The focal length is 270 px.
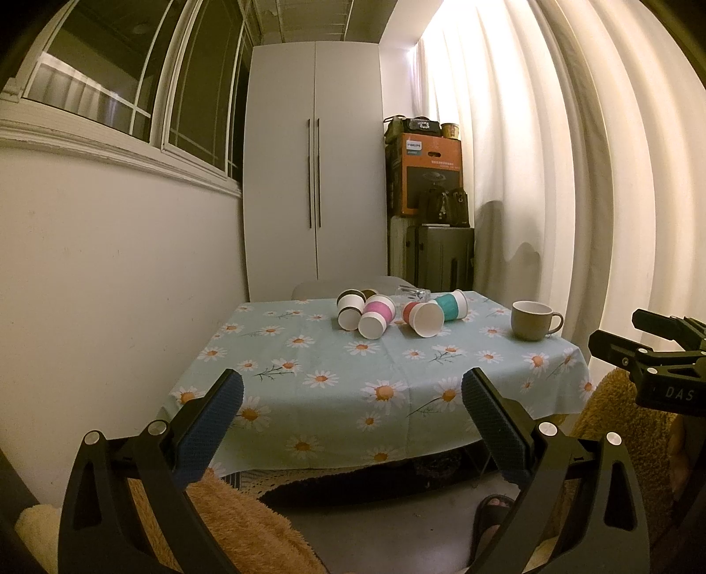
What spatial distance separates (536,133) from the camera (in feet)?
2.900

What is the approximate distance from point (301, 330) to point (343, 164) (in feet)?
4.923

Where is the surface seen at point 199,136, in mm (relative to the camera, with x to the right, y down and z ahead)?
(-788, -815, 1050)

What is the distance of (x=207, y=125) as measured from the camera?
43.69 inches

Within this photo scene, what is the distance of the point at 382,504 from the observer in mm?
539

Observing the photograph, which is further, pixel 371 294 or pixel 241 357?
pixel 371 294

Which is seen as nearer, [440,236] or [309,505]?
[309,505]

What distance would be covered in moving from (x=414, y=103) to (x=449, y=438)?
7.498 feet

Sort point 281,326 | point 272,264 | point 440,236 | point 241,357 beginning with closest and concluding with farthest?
point 241,357, point 281,326, point 440,236, point 272,264

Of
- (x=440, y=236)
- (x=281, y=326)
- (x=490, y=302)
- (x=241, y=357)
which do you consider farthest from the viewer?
(x=440, y=236)

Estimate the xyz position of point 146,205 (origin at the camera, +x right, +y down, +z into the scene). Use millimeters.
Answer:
(-666, -291, 649)

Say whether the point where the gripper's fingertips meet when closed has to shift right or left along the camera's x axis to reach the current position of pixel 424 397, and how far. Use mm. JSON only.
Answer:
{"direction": "right", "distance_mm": 108}

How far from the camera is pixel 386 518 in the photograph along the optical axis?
0.495m

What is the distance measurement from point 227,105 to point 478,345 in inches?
73.04

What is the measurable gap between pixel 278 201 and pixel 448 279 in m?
1.220

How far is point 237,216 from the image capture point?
171.9cm

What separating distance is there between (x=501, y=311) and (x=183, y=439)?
2.567 feet

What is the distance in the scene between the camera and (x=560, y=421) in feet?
1.538

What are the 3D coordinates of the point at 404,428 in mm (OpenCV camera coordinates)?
(80, 210, 393)

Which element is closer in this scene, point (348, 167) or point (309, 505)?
point (309, 505)

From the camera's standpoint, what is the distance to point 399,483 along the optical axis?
1.770 feet

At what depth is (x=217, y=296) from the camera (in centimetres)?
135.4

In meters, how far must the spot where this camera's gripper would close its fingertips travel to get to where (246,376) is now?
0.356

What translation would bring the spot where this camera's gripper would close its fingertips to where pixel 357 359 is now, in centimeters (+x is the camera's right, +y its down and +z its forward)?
(0.5, 7.8, 35.1)

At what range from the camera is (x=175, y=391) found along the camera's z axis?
35.4cm

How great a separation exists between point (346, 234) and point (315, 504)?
5.403 feet

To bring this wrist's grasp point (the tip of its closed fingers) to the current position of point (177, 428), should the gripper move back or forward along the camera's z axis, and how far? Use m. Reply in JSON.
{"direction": "back", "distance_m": 0.066}
